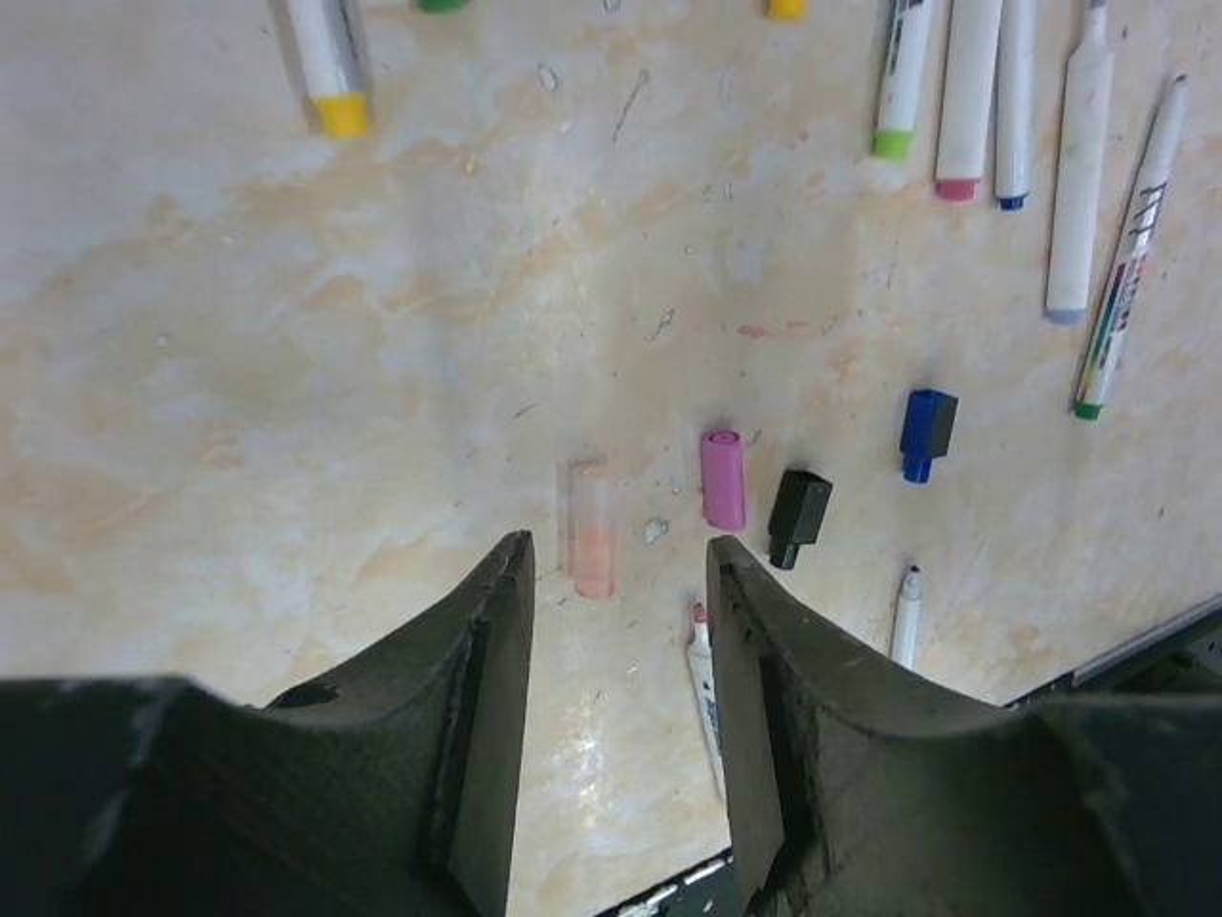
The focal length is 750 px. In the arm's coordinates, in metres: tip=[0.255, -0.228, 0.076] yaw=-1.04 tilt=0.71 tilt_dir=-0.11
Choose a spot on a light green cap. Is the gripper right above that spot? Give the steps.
Light green cap: pixel (888, 142)
Spot straight below the gripper: (521, 464)
Offset right in the image: about 0.112 m
Offset up in the image: about 0.084 m
Image right, in the arm's axes = (cos(yaw), sin(yaw)) = (cos(-1.04), sin(-1.04)) = (0.506, -0.862)
Image up, in the arm's axes = (-sin(yaw), cos(yaw)) = (0.862, 0.506)
Move = offset right * image right + offset up * image up = 0.112 * (0.506, -0.862) + 0.084 * (0.862, 0.506) = (0.129, -0.054) m
Target = tip + move = (0.255, -0.228) + (0.129, -0.054) = (0.384, -0.282) m
Length of the move = sqrt(0.129^2 + (-0.054)^2) = 0.140 m
Lined up (within 0.02 m)? 0.140 >= 0.02, so no
